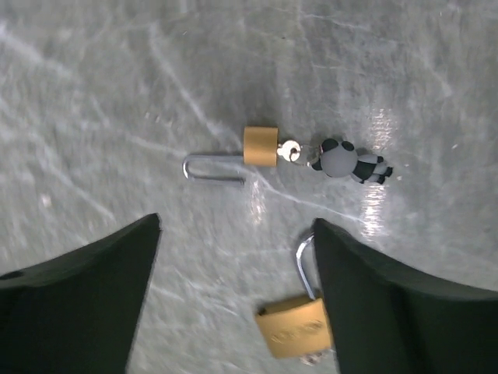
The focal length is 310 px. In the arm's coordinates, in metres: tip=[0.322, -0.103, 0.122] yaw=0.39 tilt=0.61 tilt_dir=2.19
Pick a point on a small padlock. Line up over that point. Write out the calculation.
Small padlock: pixel (261, 145)
Going straight down, the gripper lands at: (262, 174)
Offset right in the picture ~ 0.000 m
Offset up in the picture ~ 0.026 m
Picture right, in the arm's axes = (cos(yaw), sin(yaw)) = (cos(0.39), sin(0.39)) = (0.925, 0.380)
Picture up, in the arm's axes = (-sin(yaw), cos(yaw)) = (-0.380, 0.925)
Move = offset right * picture right + offset up * picture up = 0.000 * (0.925, 0.380) + 0.026 * (-0.380, 0.925) = (-0.010, 0.024) m
Goal = tip + move = (0.322, -0.103) + (-0.010, 0.024) = (0.312, -0.079) m
Distance to move = sqrt((-0.010)**2 + 0.024**2) = 0.026 m
Lined up before the move (within 0.02 m)? 0.026 >= 0.02, so no
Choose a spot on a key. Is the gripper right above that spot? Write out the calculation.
Key: pixel (289, 150)
Going straight down, the gripper lands at: (262, 174)
Offset right in the picture ~ 0.021 m
Offset up in the picture ~ 0.022 m
Picture right, in the arm's axes = (cos(yaw), sin(yaw)) = (cos(0.39), sin(0.39)) = (0.925, 0.380)
Picture up, in the arm's axes = (-sin(yaw), cos(yaw)) = (-0.380, 0.925)
Move = offset right * picture right + offset up * picture up = 0.021 * (0.925, 0.380) + 0.022 * (-0.380, 0.925) = (0.011, 0.028) m
Goal = tip + move = (0.322, -0.103) + (0.011, 0.028) = (0.333, -0.075) m
Distance to move = sqrt(0.011**2 + 0.028**2) = 0.030 m
Lined up (within 0.02 m)? 0.030 >= 0.02, so no
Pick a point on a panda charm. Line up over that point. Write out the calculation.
Panda charm: pixel (342, 161)
Going straight down, the gripper lands at: (262, 174)
Offset right in the picture ~ 0.060 m
Offset up in the picture ~ 0.017 m
Picture right, in the arm's axes = (cos(yaw), sin(yaw)) = (cos(0.39), sin(0.39)) = (0.925, 0.380)
Picture up, in the arm's axes = (-sin(yaw), cos(yaw)) = (-0.380, 0.925)
Move = offset right * picture right + offset up * picture up = 0.060 * (0.925, 0.380) + 0.017 * (-0.380, 0.925) = (0.049, 0.039) m
Goal = tip + move = (0.322, -0.103) + (0.049, 0.039) = (0.371, -0.064) m
Distance to move = sqrt(0.049**2 + 0.039**2) = 0.063 m
Lined up before the move (within 0.02 m)? 0.063 >= 0.02, so no
